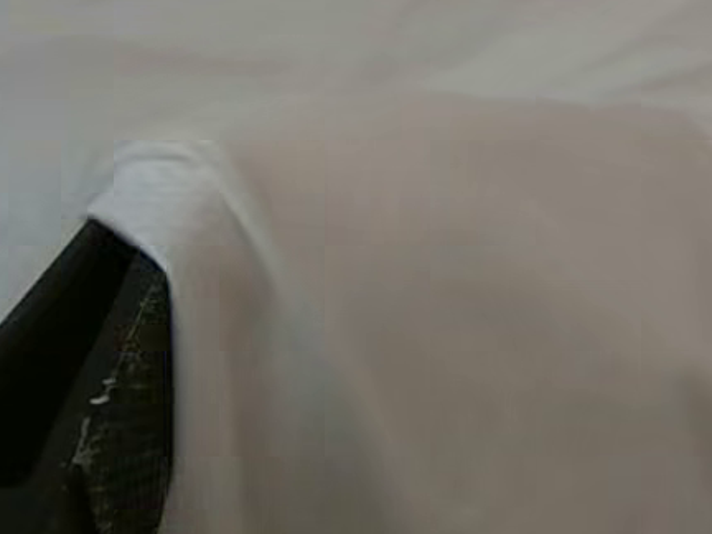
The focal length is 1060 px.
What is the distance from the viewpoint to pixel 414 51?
0.93 m

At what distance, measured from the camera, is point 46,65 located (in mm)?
947

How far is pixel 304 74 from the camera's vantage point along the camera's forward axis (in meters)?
0.90

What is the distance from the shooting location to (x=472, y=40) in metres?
0.92

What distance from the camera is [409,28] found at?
0.97 meters

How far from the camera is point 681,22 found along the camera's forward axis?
83.2 cm

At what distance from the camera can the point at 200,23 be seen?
100.0cm

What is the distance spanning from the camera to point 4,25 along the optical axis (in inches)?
40.24
